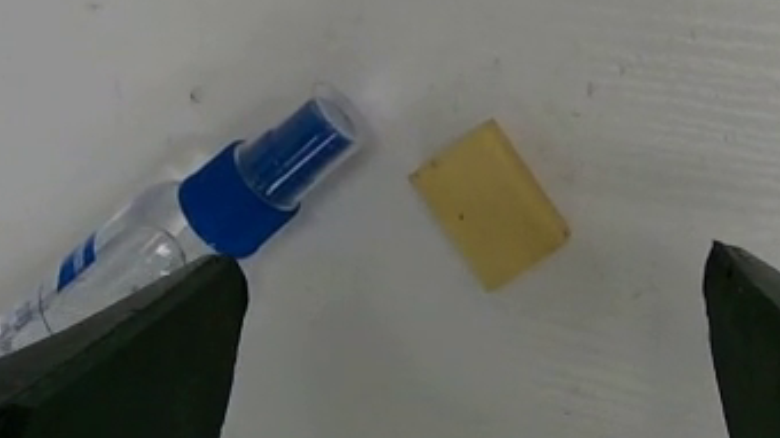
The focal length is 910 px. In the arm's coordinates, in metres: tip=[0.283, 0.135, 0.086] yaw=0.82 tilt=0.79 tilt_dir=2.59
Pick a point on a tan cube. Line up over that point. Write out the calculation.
Tan cube: at (478, 186)
Where the gripper would land: (526, 218)
Offset right in the image ≈ -0.010 m
Offset up in the image ≈ 0.007 m
Image right, in the arm's axes = (cos(yaw), sin(yaw)) = (cos(0.82), sin(0.82)) = (0.682, 0.731)
Image up, in the arm's axes = (-sin(yaw), cos(yaw)) = (-0.731, 0.682)
Move = offset right * image right + offset up * image up = -0.010 * (0.682, 0.731) + 0.007 * (-0.731, 0.682) = (-0.012, -0.003) m
New position = tip + move = (0.283, 0.135) + (-0.012, -0.003) = (0.271, 0.132) m
Length of the move = sqrt((-0.012)^2 + (-0.003)^2) = 0.012 m
Lined up already (within 0.02 m)? 0.012 < 0.02, so yes
